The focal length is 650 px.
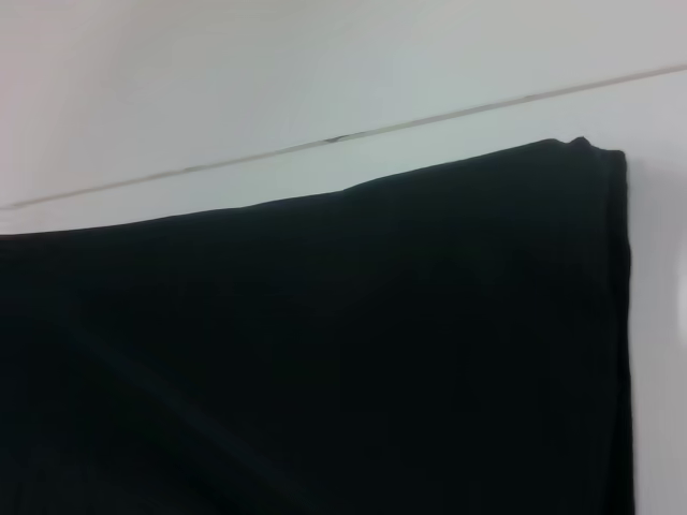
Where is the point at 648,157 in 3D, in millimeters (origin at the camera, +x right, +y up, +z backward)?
(133, 46, -293)

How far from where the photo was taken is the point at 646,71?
0.32 meters

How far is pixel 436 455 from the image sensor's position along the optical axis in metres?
0.25

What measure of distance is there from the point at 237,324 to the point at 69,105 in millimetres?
374

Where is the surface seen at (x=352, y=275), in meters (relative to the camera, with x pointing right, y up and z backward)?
(0.001, -0.008, -0.320)

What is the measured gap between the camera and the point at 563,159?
308 millimetres

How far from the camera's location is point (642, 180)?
287 mm

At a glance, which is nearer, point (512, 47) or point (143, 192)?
point (512, 47)

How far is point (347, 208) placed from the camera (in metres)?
0.35

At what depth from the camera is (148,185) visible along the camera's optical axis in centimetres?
45.7

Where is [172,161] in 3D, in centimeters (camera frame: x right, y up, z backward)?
(-12.6, 7.0, -46.3)

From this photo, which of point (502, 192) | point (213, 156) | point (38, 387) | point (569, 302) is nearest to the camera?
point (569, 302)

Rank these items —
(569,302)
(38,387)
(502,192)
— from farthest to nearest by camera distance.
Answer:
1. (38,387)
2. (502,192)
3. (569,302)

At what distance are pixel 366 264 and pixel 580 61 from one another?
0.16 m

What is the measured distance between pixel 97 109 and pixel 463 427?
455 mm

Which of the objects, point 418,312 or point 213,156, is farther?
point 213,156

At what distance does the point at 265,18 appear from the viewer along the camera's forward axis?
536 millimetres

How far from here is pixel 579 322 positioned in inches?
10.16

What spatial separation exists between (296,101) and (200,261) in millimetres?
138

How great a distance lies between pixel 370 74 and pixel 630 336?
0.817 feet

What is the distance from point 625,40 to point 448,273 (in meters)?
0.16

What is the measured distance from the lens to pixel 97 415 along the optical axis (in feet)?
1.11

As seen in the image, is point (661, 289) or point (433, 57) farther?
point (433, 57)
